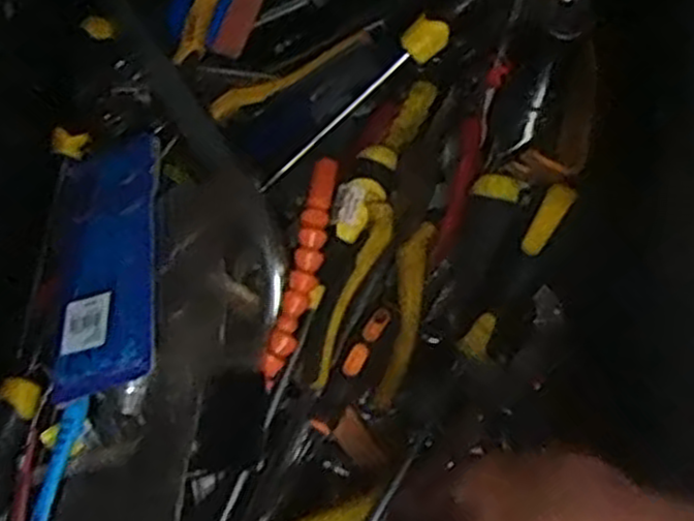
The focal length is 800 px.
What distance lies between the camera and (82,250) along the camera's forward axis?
504 millimetres

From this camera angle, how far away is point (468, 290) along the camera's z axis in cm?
48.0

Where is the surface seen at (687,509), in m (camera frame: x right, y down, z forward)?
(0.093, 0.068, 0.216)

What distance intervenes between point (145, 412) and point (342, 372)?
0.125 metres

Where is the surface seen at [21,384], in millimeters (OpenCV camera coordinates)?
(-192, 73, 475)

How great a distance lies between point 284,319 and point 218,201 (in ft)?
0.366

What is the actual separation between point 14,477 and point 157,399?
9.3 centimetres

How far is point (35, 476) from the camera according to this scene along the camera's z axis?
46.8cm

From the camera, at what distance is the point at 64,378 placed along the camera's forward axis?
18.08 inches

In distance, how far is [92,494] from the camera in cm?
46.4

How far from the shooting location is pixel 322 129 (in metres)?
0.514

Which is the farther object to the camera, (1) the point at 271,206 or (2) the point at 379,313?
(1) the point at 271,206

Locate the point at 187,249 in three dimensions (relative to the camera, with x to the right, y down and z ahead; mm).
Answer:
(-100, -7, 505)

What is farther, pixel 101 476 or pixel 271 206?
pixel 271 206

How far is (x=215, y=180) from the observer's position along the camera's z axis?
518mm

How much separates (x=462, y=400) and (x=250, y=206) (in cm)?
18.3

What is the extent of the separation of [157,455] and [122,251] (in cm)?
12.3

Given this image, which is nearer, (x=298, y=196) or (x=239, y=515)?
(x=239, y=515)

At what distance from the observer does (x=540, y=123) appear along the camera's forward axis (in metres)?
0.504

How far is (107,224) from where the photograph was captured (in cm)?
49.9

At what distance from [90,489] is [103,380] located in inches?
2.66
